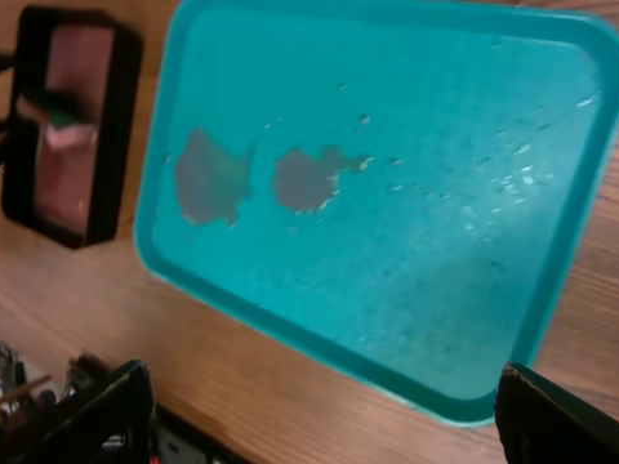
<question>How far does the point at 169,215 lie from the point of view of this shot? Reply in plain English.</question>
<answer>Measured from the camera, the point at 169,215 is 46.4 centimeters away.</answer>
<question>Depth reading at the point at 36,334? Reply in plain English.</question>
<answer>The depth of the point at 36,334 is 60.8 centimeters.</answer>
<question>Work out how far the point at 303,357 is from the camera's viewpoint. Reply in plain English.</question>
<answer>The depth of the point at 303,357 is 39.1 centimeters.</answer>
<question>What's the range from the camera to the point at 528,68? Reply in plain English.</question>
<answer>The point at 528,68 lies at roughly 28.6 centimeters from the camera.</answer>
